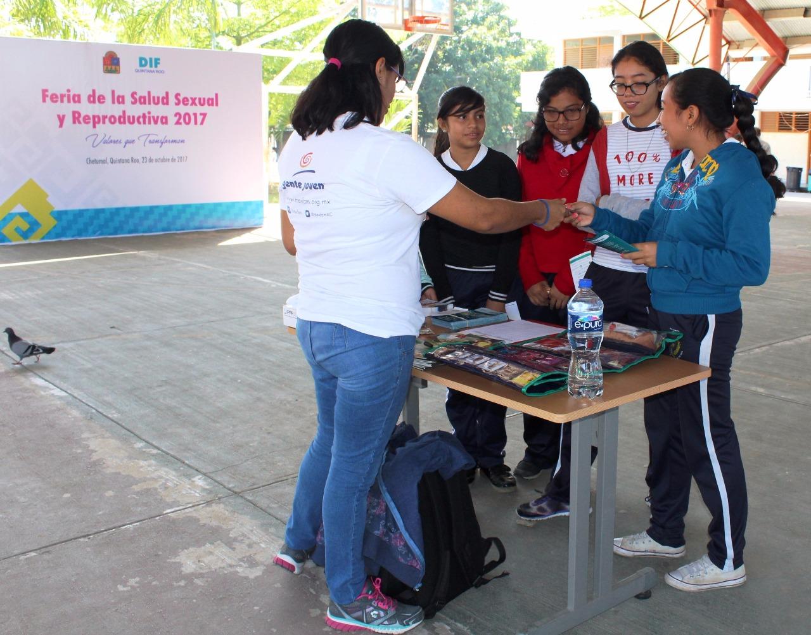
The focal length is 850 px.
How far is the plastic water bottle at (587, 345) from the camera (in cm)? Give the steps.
Opposite edges: (585, 278), (585, 398)
Actual span ≈ 32.4 cm
Span in the image = 398 - 278 = 120 px
Distance from the camera = focal length × actual span / span in the image = 850 × 32.4 / 120 = 229.5 cm
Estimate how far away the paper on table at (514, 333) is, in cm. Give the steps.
Opposite edges: (462, 331), (564, 328)
Actual span ≈ 33.4 cm
Span in the image = √((564 - 462)² + (331 - 328)²) = 102 px
Distance from the camera = focal length × actual span / span in the image = 850 × 33.4 / 102 = 278.3 cm
